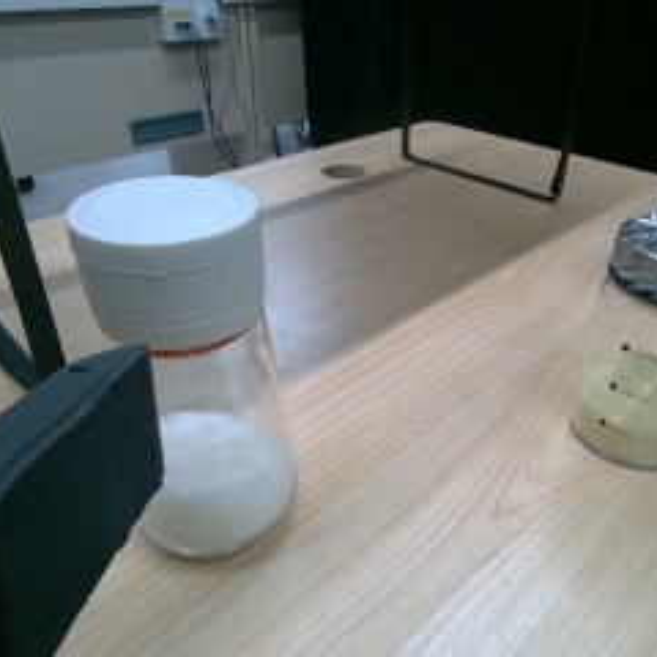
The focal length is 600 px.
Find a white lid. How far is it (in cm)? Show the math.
Position in the image: (160, 225)
Endpoints: (69, 235), (256, 214)
Size in the image = √((256 − 69)² + (235 − 214)²) = 188 px
Physical size ≈ 5.7 cm
Distance from the camera = focal length × physical size ÷ size in the image = 600 × 5.7 ÷ 188 = 18.2 cm
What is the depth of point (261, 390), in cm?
23.2
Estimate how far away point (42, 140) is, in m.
1.454
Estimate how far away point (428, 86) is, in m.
1.572
